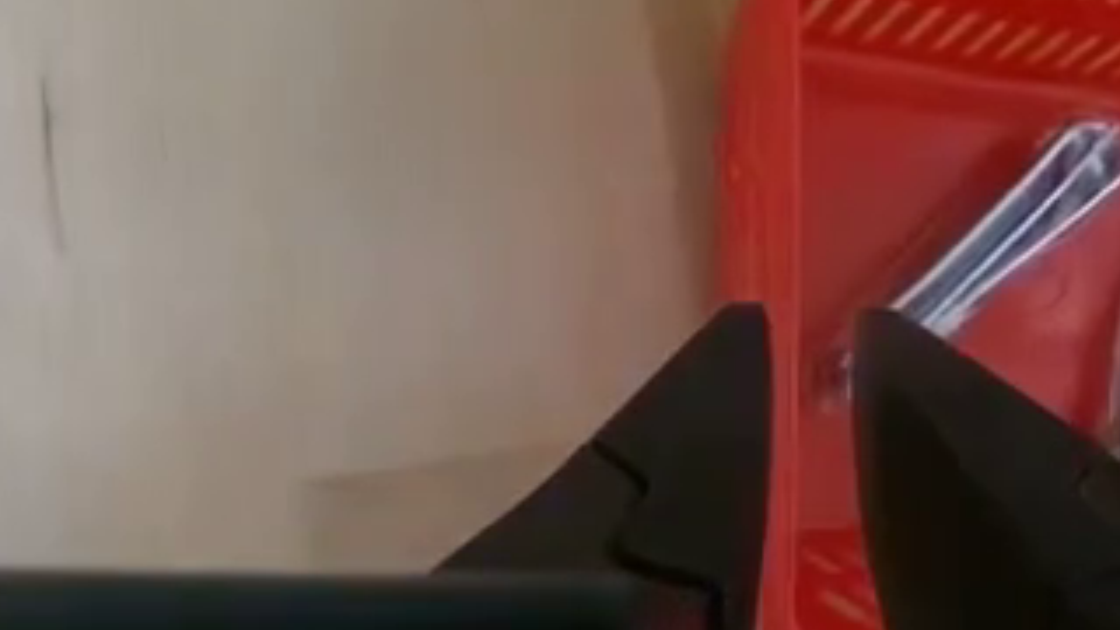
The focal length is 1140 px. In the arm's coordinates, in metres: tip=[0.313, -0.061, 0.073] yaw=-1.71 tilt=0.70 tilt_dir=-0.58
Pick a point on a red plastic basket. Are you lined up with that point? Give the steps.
Red plastic basket: pixel (838, 8)
Spot straight below the gripper: (618, 391)
Gap right in the picture ~ 0.033 m
Gap up in the picture ~ 0.065 m
Picture right, in the arm's axes = (cos(yaw), sin(yaw)) = (cos(-1.71), sin(-1.71)) = (-0.139, -0.990)
Picture up, in the arm's axes = (-sin(yaw), cos(yaw)) = (0.990, -0.139)
Move = gap right * picture right + gap up * picture up = 0.033 * (-0.139, -0.990) + 0.065 * (0.990, -0.139) = (0.060, -0.042) m
Target = tip + move = (0.313, -0.061) + (0.060, -0.042) = (0.373, -0.103) m
Distance to move = sqrt(0.060**2 + (-0.042)**2) = 0.073 m
Lined up (within 0.02 m)? 0.073 >= 0.02, so no
